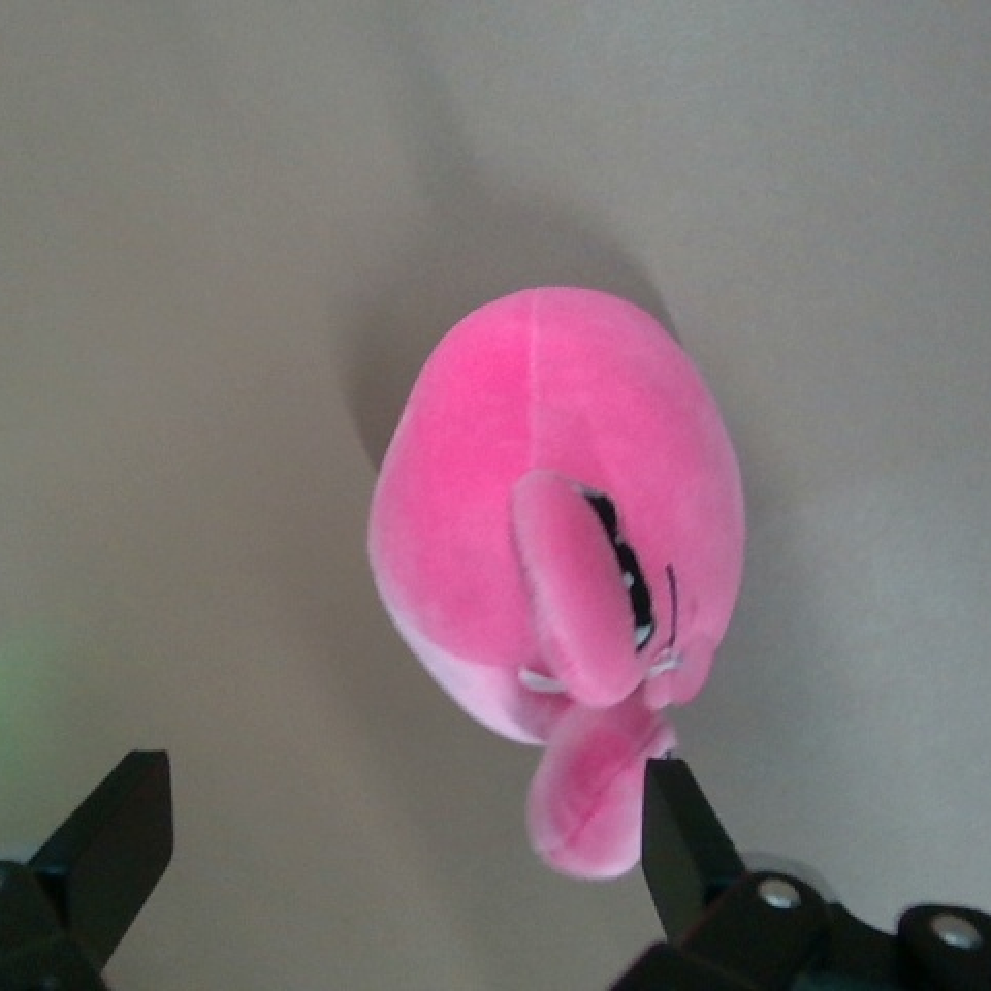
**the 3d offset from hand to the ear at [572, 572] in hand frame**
3.9 cm to the right, 4.2 cm up, 3.8 cm forward

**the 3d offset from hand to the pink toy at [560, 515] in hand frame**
3.6 cm to the right, 5.6 cm up, 4.4 cm forward

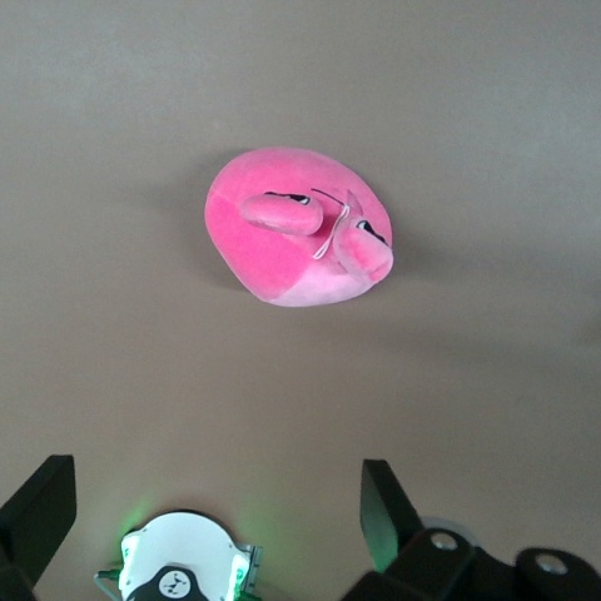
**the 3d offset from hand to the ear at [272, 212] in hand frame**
2.7 cm to the right, 11.4 cm up, 20.4 cm forward

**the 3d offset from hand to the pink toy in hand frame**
4.7 cm to the right, 10.2 cm up, 20.1 cm forward

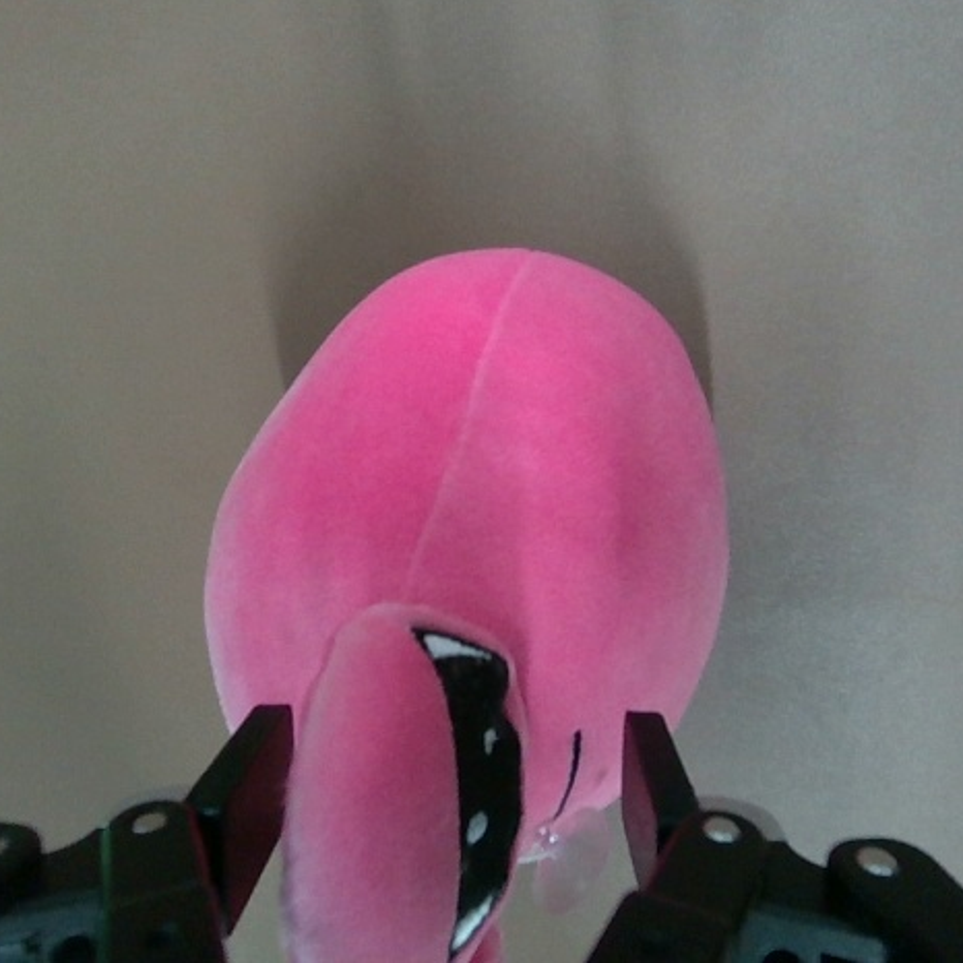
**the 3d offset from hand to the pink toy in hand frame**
0.4 cm to the right, 4.9 cm up, 1.1 cm back

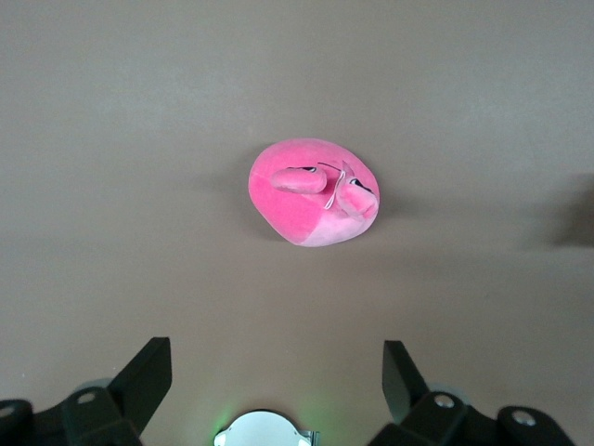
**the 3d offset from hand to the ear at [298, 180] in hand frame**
0.8 cm to the right, 9.2 cm up, 23.6 cm forward

